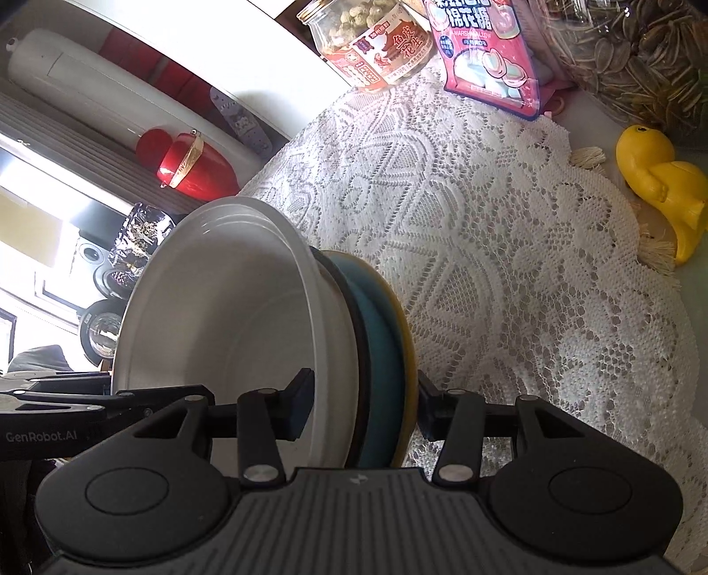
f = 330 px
camera range to the spot at (461, 74)	227 millimeters
dist the spot at (178, 306) to the spot at (195, 53)	1641 millimeters
nearer of the spot at (359, 389) and the spot at (178, 306)	the spot at (359, 389)
Euclidean distance the spot at (461, 74) to the spot at (407, 111)	72 millimeters
the spot at (171, 55) or the spot at (407, 111) in front	the spot at (407, 111)
